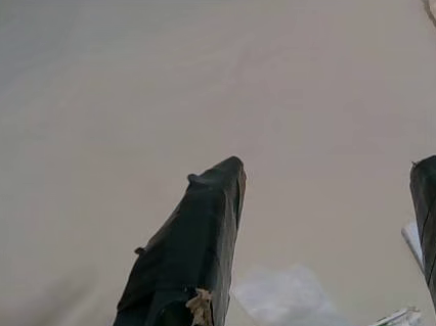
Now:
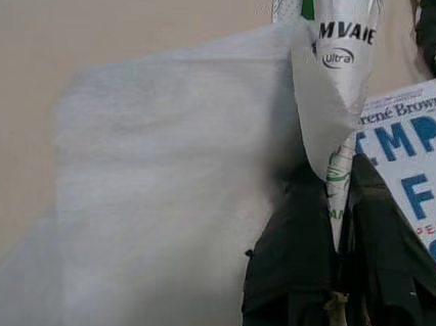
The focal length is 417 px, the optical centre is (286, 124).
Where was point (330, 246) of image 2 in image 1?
on the gripper
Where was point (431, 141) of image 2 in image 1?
out of view
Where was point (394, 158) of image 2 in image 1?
out of view
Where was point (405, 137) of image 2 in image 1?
out of view
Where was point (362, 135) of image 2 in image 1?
out of view
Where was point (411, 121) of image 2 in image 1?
out of view
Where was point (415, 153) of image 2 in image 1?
out of view
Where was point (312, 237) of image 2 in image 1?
on the gripper
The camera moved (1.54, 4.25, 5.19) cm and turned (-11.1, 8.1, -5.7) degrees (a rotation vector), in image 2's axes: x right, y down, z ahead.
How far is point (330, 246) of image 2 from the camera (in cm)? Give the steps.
In image 1: it moves with the camera, so can't triangulate
Depth ≈ 6.7 cm
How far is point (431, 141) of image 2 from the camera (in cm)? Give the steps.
In image 1: out of view, so can't triangulate
Depth ≈ 39.6 cm
